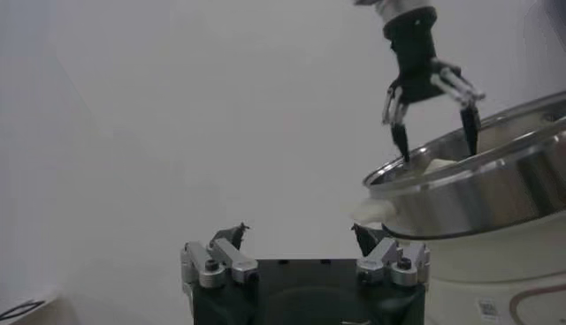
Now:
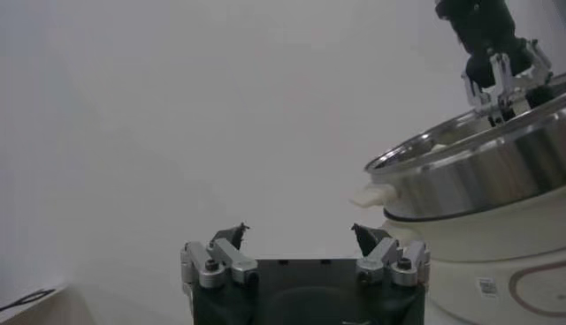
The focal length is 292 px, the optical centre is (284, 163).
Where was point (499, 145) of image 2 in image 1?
[499, 166]
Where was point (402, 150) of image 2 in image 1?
[400, 163]
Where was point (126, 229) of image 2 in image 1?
[120, 238]
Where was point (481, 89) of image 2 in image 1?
moved
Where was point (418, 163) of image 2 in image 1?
[417, 182]
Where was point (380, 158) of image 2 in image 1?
[378, 172]
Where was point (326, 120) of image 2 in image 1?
[324, 130]
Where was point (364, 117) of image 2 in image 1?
[362, 127]
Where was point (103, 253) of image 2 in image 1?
[95, 263]
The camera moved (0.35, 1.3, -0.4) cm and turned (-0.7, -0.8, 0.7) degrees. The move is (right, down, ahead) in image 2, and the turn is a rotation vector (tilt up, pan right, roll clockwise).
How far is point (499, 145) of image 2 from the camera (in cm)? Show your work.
In image 1: (499, 166)
Lens distortion: small
Corrected for the turn = (499, 166) rotated by (0.7, 0.8, -0.7) degrees = (505, 160)
Shift in y = 160 − 145 = 15 px
Pixels from centre = 160 − 163 = -3 px
Depth = (focal length × move down − pixels from centre × move ahead) / shift = (292 × 1.3 − (-3) × (-0.4)) / 15 = (379.6 − 1.2) / 15 = 378.4 / 15 = 25.2 cm
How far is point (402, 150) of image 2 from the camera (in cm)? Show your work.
In image 1: (400, 163)
Lens distortion: small
Corrected for the turn = (400, 163) rotated by (0.7, 0.8, -0.7) degrees = (405, 158)
Shift in y = 158 − 150 = 8 px, too small to triangulate
Estimated depth ≈ 45.6 cm
